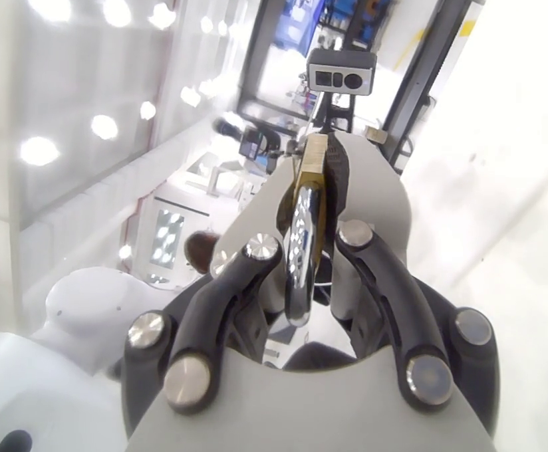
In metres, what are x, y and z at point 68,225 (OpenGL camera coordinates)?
(-2.707, 0.022, -4.652)

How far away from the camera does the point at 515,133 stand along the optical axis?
0.281 meters

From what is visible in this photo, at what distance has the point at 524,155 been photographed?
10.38 inches

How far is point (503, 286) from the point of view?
0.262 meters

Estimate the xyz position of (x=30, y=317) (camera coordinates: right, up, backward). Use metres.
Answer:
(-3.098, -1.147, -4.659)

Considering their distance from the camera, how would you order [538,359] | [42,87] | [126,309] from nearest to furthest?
[538,359]
[126,309]
[42,87]

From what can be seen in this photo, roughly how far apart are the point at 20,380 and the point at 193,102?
19.876 feet

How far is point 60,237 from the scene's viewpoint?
180.61 inches

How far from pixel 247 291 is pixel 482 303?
287 mm

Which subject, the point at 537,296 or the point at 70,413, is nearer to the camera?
the point at 537,296

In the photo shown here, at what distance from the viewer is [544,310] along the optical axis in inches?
8.57

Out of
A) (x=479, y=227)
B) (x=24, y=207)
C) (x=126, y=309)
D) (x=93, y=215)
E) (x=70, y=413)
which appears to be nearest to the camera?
(x=479, y=227)

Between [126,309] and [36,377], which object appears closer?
[36,377]

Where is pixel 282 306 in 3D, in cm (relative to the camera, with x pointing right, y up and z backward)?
(0.3, -2.3, -9.9)

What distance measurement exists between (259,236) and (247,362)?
1.32 inches

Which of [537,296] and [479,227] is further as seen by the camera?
[479,227]

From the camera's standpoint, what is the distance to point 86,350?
483 mm

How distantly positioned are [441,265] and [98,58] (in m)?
4.893

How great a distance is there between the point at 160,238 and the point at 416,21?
17.421 feet

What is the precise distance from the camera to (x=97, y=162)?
4.907 m

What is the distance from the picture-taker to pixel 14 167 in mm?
3566

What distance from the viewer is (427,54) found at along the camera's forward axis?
1.177 meters

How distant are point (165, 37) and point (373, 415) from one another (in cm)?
591.2
